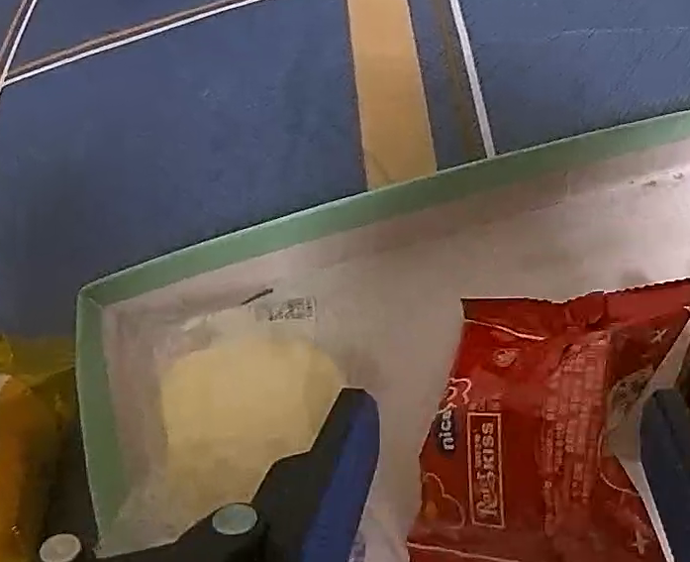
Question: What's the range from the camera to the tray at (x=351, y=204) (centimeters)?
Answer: The camera is 18.2 cm from the tray at (x=351, y=204).

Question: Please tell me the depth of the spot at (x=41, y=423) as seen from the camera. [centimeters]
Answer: Somewhere near 17.4 cm.

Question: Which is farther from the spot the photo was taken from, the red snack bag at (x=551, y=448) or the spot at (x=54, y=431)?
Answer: The spot at (x=54, y=431), by depth.

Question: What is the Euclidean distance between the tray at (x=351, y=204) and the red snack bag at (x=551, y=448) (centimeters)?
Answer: I'd say 9.3 cm.

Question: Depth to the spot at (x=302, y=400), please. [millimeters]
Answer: 148 mm from the camera.

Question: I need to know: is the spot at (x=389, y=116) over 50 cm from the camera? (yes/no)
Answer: no

